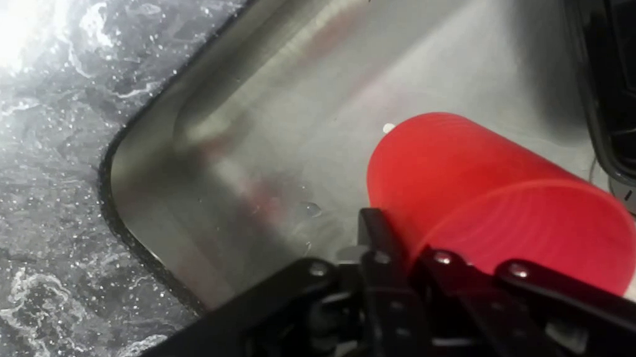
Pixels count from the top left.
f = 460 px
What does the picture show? A black gripper is at a red cup above a metal basin set in a grey patterned counter.
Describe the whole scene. A red cup lies tilted over a shiny metal sink or basin, next to a black gripper at the bottom of the view. A grey, speckled, marble-patterned countertop surrounds the basin on the left. Part of a black object shows at the upper right.
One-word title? Cup
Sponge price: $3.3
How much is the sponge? The sponge costs $3.3.
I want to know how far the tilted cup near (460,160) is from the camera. roughly 0.158 m
